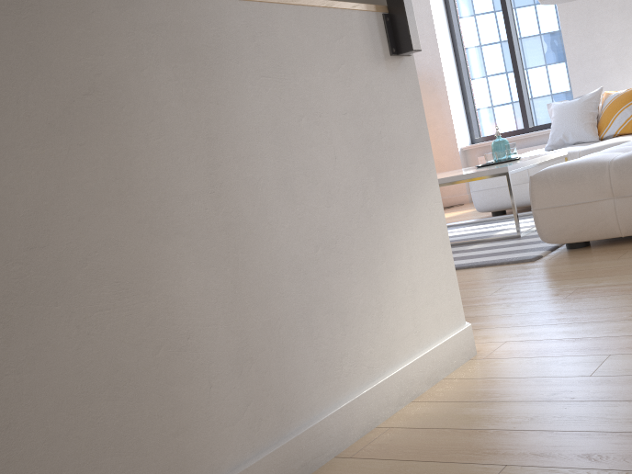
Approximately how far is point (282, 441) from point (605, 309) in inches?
55.9

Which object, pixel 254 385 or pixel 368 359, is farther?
pixel 368 359

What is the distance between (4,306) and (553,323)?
186 centimetres

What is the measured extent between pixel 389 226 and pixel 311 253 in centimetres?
36

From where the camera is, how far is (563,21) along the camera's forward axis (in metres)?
7.70

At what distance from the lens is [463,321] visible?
2433mm

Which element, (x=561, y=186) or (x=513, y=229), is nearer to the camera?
(x=561, y=186)

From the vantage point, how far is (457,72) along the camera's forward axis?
877 cm

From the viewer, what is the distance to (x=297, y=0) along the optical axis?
1.95 meters

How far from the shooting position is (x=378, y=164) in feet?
7.07

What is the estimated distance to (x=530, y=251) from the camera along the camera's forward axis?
421cm

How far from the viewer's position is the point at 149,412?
4.76ft

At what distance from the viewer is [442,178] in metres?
5.08

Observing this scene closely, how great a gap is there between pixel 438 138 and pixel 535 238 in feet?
13.6

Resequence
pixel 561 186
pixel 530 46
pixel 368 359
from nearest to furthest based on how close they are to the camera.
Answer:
pixel 368 359 < pixel 561 186 < pixel 530 46

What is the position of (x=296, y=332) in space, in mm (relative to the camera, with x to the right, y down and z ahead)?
(-43, 210, 1800)

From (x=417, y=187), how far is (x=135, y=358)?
112cm

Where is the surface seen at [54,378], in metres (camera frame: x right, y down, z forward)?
(-0.41, 0.22, 1.31)

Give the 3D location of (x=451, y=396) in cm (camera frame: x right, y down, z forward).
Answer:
(35, 41, 209)

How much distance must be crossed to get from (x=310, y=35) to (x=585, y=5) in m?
6.35

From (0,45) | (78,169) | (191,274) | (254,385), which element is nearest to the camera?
(0,45)

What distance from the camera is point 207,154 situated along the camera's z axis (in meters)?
1.64

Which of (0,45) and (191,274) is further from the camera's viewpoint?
(191,274)
